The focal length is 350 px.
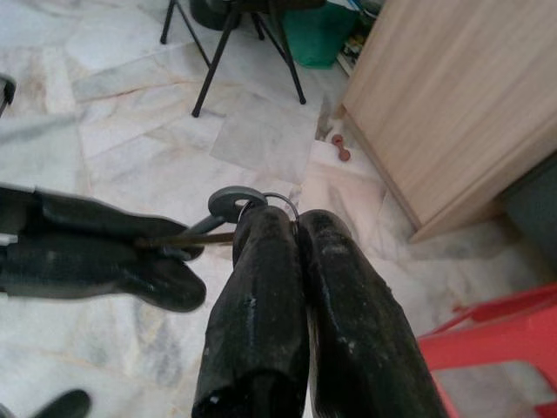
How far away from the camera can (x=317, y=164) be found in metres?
1.216

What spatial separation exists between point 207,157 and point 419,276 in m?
0.749

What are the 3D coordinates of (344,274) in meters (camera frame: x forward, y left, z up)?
(0.064, -0.012, -0.013)

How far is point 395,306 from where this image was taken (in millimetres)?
63

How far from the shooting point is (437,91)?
92.8 centimetres

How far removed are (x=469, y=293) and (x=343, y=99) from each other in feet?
2.540

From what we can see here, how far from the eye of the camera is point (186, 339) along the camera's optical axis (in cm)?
81.9

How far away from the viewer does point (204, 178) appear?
1074mm

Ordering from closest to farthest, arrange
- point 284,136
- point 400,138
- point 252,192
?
point 252,192
point 400,138
point 284,136

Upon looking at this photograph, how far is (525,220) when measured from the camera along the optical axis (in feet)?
3.109

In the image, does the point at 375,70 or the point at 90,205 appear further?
the point at 375,70

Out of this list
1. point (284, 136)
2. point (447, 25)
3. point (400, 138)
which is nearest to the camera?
point (447, 25)

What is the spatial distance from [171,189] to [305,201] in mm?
409

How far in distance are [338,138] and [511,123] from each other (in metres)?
0.590

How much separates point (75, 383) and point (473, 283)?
43.46 inches

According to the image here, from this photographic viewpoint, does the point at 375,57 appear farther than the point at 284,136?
No

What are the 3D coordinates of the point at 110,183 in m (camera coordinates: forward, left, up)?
(0.993, 0.468, 0.058)

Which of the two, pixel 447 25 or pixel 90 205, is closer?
pixel 90 205

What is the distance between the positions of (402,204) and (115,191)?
0.874m

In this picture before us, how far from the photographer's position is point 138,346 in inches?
31.08

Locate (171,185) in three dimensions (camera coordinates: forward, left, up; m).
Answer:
(1.034, 0.311, 0.053)

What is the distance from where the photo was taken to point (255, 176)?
1.124m

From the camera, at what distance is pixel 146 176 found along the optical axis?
3.385 feet
